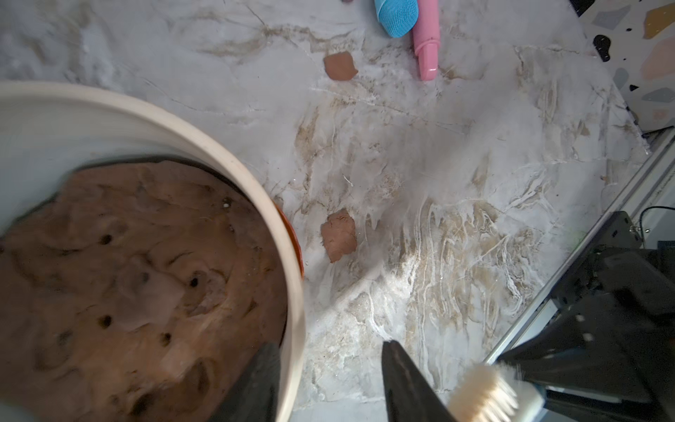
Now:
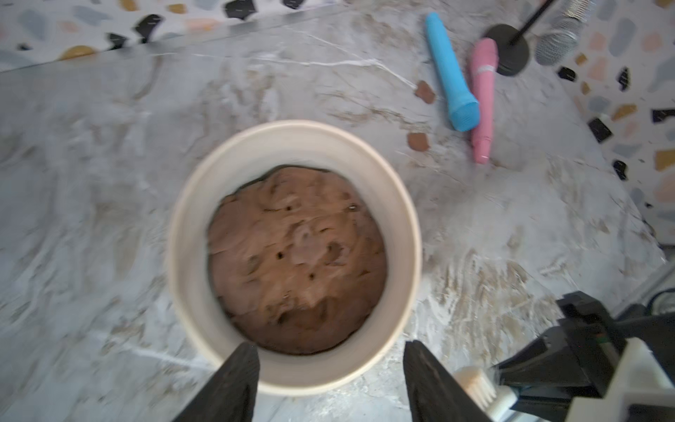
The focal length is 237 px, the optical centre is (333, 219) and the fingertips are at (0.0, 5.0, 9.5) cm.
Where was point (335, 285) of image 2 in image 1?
[208, 340]
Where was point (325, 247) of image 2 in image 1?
[182, 285]
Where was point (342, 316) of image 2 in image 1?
[226, 383]
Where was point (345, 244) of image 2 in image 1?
[216, 271]
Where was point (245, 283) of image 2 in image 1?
[55, 381]
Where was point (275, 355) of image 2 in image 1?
out of view
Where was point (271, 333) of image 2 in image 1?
out of view
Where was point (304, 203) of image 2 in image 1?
[131, 223]
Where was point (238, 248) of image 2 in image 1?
[22, 335]
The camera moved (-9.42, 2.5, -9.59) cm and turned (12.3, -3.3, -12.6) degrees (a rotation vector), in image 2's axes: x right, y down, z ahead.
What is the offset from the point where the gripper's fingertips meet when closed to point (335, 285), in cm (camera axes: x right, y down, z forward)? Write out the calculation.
Match in image 1: (208, 340)
Lens distortion: small
Without the rotation = (208, 340) rotated by (-12.3, 3.3, 12.6) degrees = (179, 373)
Disparity in x = 179 - 335 = -156 px
Pixels from centre = 179 - 333 = -154 px
Depth = (focal length * move right - pixels from centre * move ahead) / disparity = (237 * (-9.42) - (-154) * (-9.59)) / (-156) = (-2232.54 - 1476.86) / (-156) = -3709.4 / (-156) = 23.8 cm
Right of the camera ≈ 0.2 cm
Down from the camera ≈ 6.2 cm
Offset = (right, down, depth) - fingertips = (0.2, 6.2, 23.8) - (0.0, 5.0, 9.5) = (0.2, 1.2, 14.3) cm
Is that point where the fingertips would close? no
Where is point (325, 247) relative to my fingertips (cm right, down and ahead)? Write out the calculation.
Match in image 1: (182, 285)
Lens distortion: small
Without the rotation = (182, 285) rotated by (-12.3, 3.3, 12.6) degrees = (174, 304)
Disparity in x = 174 - 325 = -151 px
Pixels from centre = 174 - 333 = -159 px
Depth = (focal length * move right - pixels from centre * move ahead) / disparity = (237 * (-9.42) - (-159) * (-9.59)) / (-151) = (-2232.54 - 1524.81) / (-151) = -3757.35 / (-151) = 24.9 cm
Right of the camera = (x - centre x) * depth / focal length = (325 - 333) * 24.9 / 237 = -0.8 cm
Down from the camera = (y - centre y) * depth / focal length = (247 - 219) * 24.9 / 237 = 2.9 cm
Offset = (right, down, depth) - fingertips = (-0.8, 2.9, 24.9) - (0.0, 5.0, 9.5) = (-0.8, -2.1, 15.4) cm
Is that point where the fingertips would close? no
